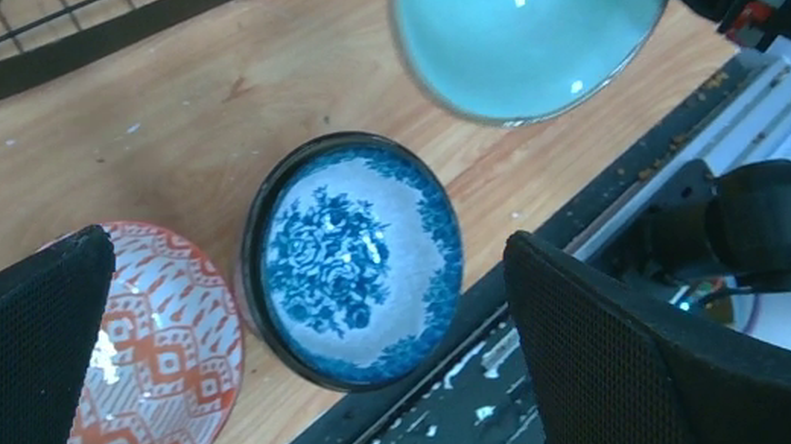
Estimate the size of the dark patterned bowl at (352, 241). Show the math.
Physical size: about 12.5 cm
Opposite edges: (320, 383), (385, 139)
Apparent size = sqrt((385 - 320)^2 + (383 - 139)^2) = 253 px
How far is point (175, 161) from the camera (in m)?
0.409
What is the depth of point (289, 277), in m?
0.356
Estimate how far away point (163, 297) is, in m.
0.337
